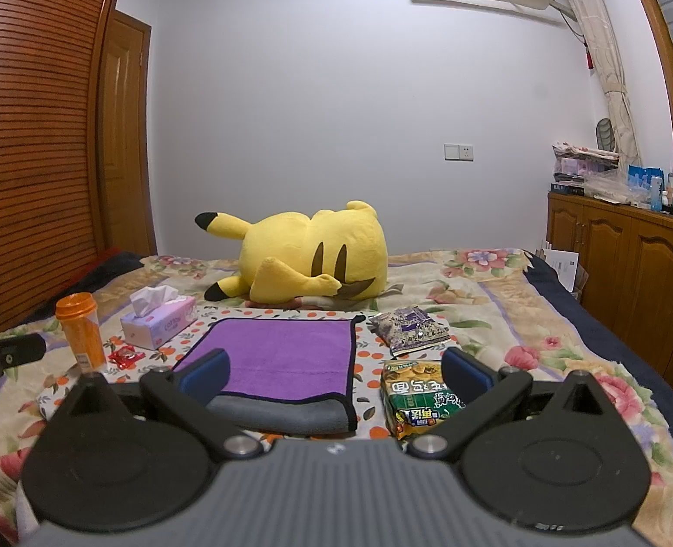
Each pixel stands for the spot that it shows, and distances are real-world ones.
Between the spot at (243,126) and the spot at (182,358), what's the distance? 1.64 meters.
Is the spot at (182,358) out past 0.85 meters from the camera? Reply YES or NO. NO.
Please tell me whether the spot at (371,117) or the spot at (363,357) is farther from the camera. The spot at (371,117).
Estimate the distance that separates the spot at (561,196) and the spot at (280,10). 2.02 meters.
